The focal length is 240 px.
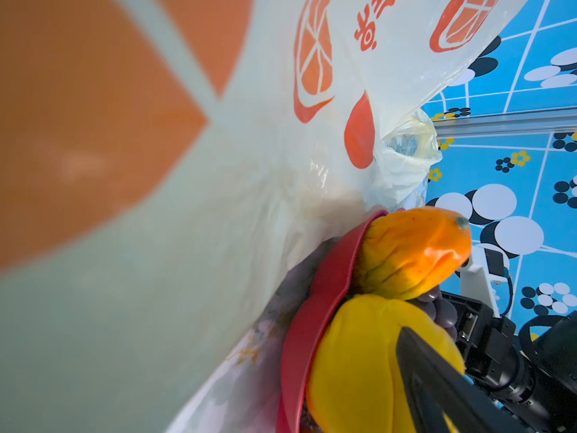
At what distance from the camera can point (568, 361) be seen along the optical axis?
26.0cm

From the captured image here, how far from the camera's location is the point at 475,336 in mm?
258

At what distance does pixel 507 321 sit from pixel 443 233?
8.45 inches

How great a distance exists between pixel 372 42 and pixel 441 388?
13.9 centimetres

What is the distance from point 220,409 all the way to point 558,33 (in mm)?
543

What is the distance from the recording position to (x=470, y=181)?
0.59m

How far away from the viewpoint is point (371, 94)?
15.2 cm

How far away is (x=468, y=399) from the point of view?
0.213 ft

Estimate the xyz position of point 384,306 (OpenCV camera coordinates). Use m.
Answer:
(0.050, 0.044, 0.131)

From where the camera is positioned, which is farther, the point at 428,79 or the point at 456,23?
the point at 428,79

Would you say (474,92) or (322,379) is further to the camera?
(474,92)

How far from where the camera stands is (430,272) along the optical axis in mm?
134

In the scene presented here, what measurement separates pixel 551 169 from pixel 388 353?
2.150 feet

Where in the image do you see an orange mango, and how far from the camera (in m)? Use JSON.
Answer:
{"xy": [413, 251], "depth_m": 0.133}

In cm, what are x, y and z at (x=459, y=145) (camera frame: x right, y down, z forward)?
(42.7, -16.6, 60.3)

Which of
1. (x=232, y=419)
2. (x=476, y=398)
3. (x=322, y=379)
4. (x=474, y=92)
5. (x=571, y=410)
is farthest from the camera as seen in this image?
(x=474, y=92)

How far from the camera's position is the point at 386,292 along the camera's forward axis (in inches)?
5.75

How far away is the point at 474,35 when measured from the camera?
16.6 centimetres
